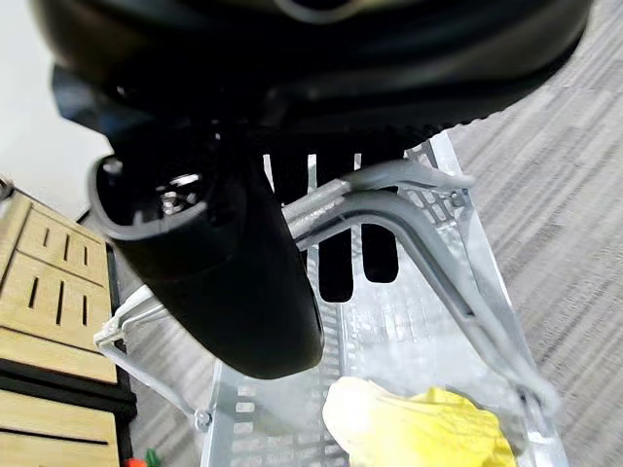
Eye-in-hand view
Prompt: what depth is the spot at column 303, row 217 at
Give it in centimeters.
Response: It's about 8.4 cm away.

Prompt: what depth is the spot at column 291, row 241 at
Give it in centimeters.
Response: It's about 7.2 cm away.

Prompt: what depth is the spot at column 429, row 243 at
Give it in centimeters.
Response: It's about 8.9 cm away.

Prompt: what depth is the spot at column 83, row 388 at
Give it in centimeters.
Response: It's about 94.3 cm away.

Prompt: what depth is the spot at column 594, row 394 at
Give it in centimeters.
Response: It's about 46.5 cm away.

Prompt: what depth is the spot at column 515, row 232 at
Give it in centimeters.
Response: It's about 66.8 cm away.

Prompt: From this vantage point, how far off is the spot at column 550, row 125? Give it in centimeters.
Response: 76.4 cm.

